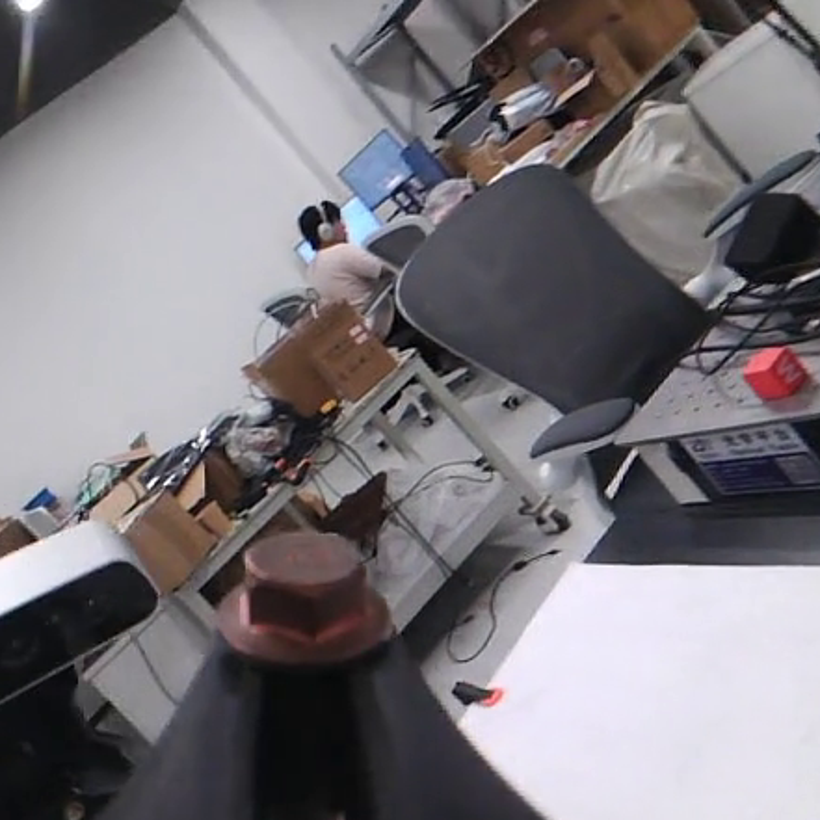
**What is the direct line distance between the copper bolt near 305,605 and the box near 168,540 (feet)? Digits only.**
7.6

